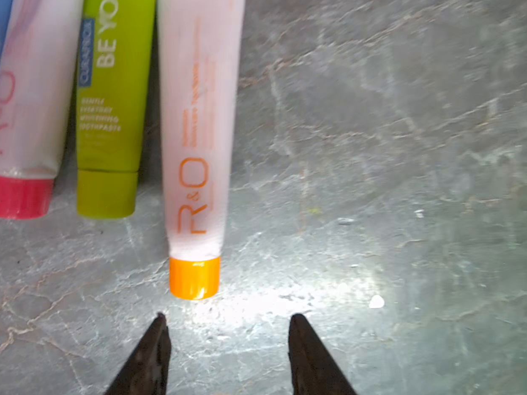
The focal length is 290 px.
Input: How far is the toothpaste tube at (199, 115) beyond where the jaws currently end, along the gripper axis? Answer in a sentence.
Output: Along the gripper's pointing direction, the toothpaste tube at (199, 115) lies ahead of the fingertips by 0.081 metres.
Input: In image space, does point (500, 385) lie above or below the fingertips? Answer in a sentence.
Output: Point (500, 385) appears below the fingertips in the picture.
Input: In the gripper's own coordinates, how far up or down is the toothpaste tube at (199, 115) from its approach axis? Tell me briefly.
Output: The gripper should go 0.044 metres up.
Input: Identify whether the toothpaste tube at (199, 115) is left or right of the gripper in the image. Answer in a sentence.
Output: With the gripper as reference, the toothpaste tube at (199, 115) sits to the left.
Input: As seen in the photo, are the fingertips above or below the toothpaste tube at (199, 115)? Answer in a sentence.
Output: In the photo, the fingertips are below the toothpaste tube at (199, 115).
